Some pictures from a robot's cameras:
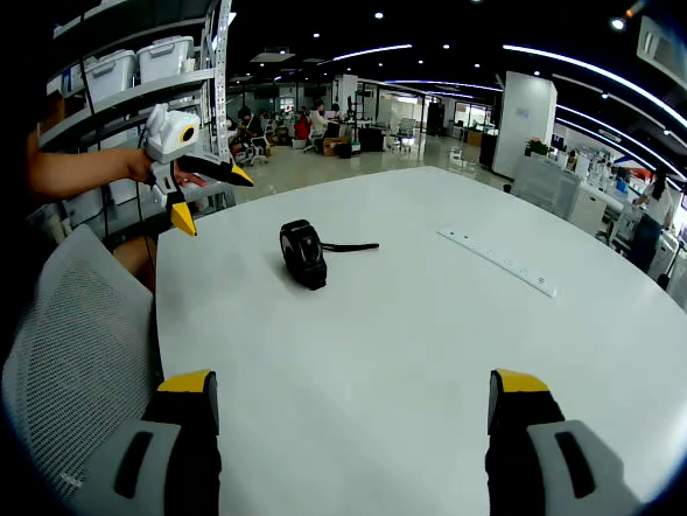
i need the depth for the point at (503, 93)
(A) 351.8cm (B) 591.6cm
A
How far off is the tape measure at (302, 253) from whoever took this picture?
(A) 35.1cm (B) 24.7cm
A
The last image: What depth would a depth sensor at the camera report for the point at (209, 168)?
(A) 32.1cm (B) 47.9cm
A
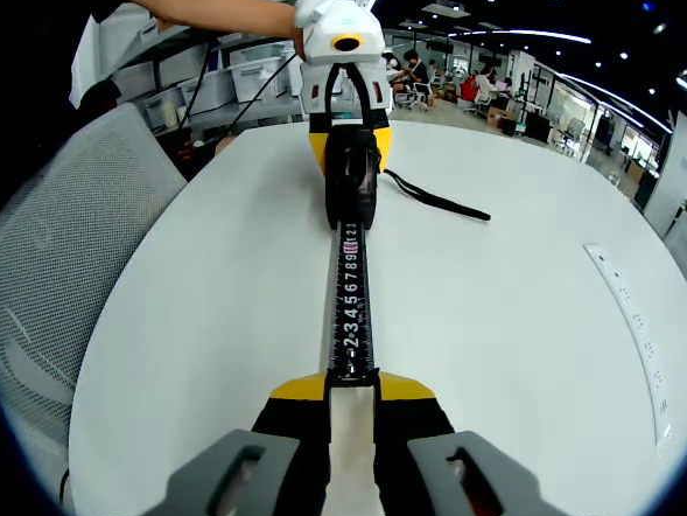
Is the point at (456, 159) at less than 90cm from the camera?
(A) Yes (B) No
A
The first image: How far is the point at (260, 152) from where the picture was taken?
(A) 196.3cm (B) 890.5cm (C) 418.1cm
C
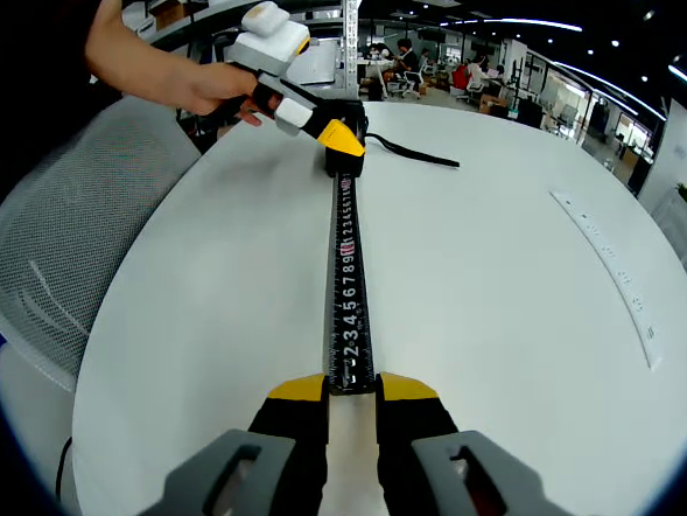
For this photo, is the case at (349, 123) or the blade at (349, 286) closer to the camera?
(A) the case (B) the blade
B
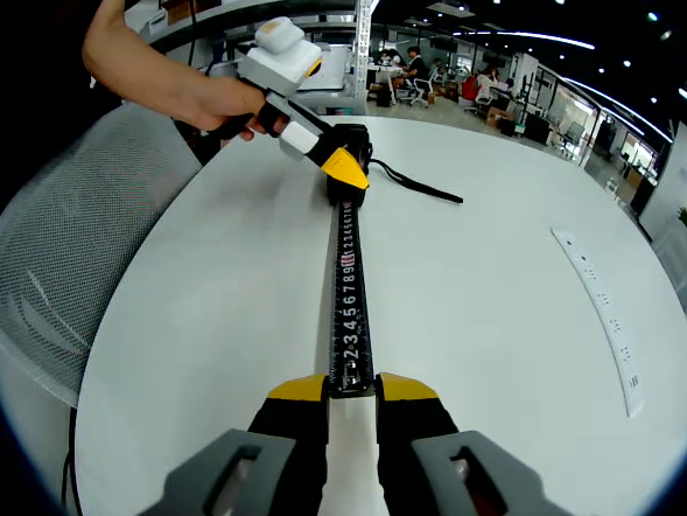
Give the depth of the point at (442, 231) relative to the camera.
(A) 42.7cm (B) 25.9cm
B
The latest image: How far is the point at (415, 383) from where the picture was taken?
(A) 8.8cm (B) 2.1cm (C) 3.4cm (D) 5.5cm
A
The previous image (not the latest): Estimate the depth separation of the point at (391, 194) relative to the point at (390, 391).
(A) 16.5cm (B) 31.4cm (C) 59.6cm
A
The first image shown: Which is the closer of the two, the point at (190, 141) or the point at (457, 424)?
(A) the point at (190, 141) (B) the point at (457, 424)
B
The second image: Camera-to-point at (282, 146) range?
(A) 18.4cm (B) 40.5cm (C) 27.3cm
B
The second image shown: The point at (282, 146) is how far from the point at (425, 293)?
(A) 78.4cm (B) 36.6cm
B
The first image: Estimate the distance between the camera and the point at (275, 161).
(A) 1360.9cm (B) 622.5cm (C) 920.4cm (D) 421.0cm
D
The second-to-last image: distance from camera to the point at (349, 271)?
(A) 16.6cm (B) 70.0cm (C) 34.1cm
A
